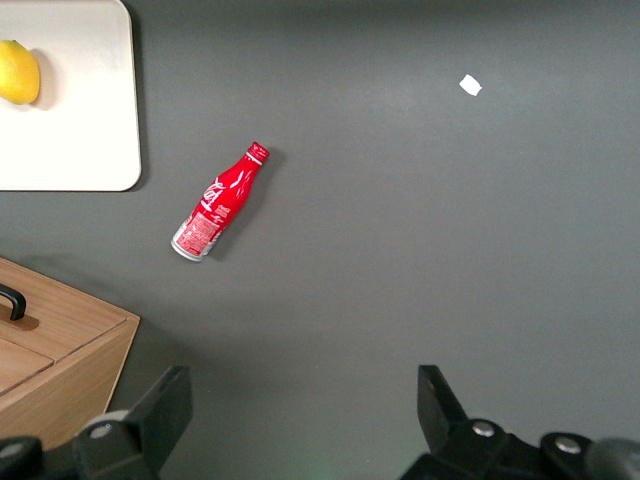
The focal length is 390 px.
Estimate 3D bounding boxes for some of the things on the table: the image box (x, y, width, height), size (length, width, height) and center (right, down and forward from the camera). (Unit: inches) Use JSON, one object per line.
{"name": "red bottle", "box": [171, 142, 98, 120], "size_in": [7.5, 2.1, 1.8], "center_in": [-5.4, -2.1, 21.7]}

